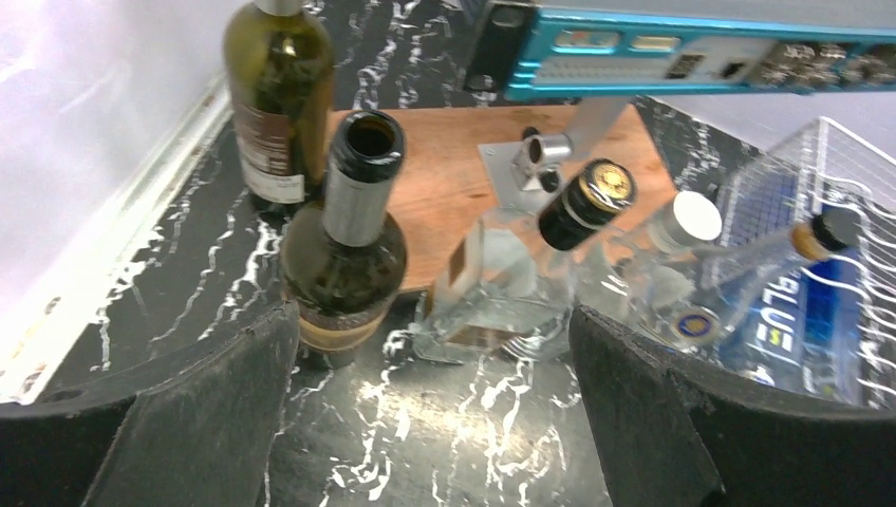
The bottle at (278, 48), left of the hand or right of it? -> Left
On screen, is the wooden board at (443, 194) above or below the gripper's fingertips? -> Above
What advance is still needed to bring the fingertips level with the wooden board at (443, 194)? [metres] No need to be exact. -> 0.30 m
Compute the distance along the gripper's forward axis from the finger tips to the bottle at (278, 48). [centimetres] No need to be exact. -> 20 cm
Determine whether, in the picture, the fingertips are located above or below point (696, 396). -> Above
